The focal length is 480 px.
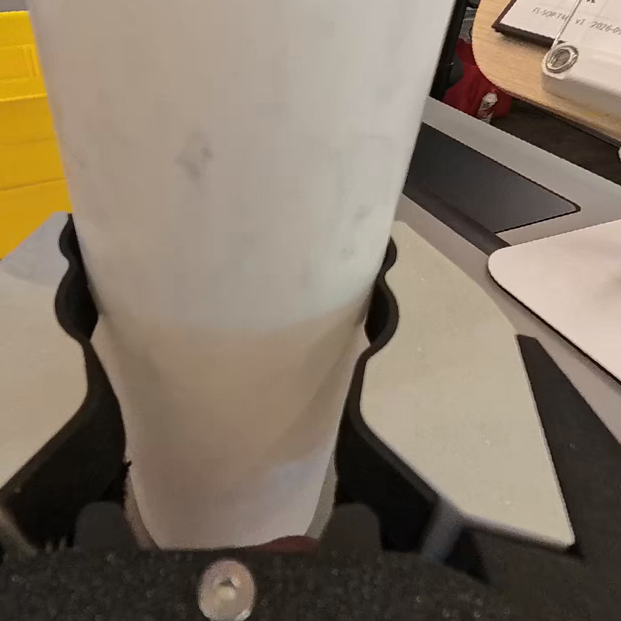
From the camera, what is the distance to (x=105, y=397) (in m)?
0.074

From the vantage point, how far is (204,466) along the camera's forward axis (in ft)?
0.379

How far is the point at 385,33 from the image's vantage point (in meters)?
0.062

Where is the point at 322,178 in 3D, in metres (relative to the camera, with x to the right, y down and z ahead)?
(0.001, -0.021, 0.072)

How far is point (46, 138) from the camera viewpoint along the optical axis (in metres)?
0.230

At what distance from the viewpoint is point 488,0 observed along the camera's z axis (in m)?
0.253

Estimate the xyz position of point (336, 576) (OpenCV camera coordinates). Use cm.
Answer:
(0.2, 2.7, 5.5)

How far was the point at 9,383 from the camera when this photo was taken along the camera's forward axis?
7.0 cm

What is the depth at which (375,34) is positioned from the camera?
0.061 m

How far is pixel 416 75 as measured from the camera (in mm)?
71

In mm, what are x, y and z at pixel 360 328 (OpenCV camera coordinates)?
(9, 3, 111)

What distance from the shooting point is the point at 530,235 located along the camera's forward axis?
363mm
